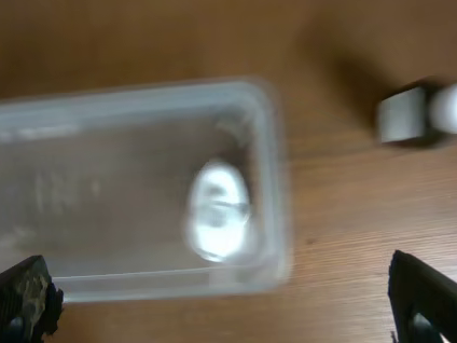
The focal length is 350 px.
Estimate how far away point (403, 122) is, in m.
0.26
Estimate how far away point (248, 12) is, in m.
0.32
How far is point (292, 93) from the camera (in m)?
0.31
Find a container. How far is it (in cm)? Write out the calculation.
Pixel: (52, 177)
Opposite edges: (67, 96), (78, 301)
Apparent size = √((78 − 67)² + (301 − 96)²) = 205 px
Real size ≈ 19.6 cm
Depth = focal length × real size / apparent size = 350 × 19.6 / 205 = 33.5 cm
